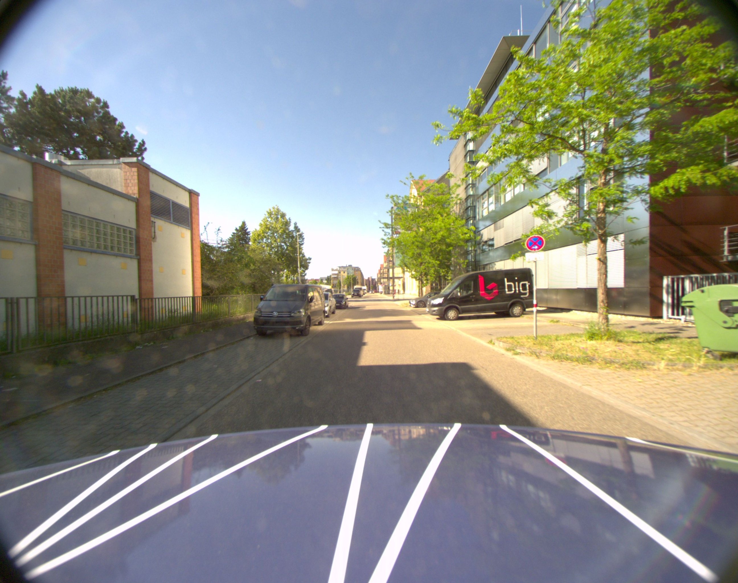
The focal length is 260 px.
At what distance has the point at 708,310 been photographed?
4711 millimetres

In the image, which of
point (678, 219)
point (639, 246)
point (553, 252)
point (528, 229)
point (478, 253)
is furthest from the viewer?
point (478, 253)

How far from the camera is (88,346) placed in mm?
6216

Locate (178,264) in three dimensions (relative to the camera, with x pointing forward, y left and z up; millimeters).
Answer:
(11109, 8252, 1303)

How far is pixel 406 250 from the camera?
2566 cm

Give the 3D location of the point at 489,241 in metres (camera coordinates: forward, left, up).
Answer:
(22.89, -10.49, 4.64)

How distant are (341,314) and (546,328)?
12928 mm

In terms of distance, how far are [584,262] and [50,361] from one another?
61.7 ft

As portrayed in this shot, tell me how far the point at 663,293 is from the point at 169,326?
17678 mm

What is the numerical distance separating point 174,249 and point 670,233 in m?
19.3

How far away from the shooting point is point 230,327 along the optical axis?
39.0ft

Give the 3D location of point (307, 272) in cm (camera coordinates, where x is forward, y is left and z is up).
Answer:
(4644, 1120, 390)

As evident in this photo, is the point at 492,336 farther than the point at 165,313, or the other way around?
the point at 165,313

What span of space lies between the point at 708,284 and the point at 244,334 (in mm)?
15948

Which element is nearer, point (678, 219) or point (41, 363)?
point (41, 363)

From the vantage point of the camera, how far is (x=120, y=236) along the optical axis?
341 inches

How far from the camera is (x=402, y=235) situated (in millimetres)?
24569

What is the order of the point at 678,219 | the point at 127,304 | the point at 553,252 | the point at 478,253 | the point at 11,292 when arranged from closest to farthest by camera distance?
the point at 11,292 < the point at 127,304 < the point at 678,219 < the point at 553,252 < the point at 478,253

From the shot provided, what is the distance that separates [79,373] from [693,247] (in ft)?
61.6

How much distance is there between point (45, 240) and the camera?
21.4ft

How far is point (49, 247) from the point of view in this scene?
6.61m

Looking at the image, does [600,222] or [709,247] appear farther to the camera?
[709,247]

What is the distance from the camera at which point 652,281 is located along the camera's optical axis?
9.57 meters
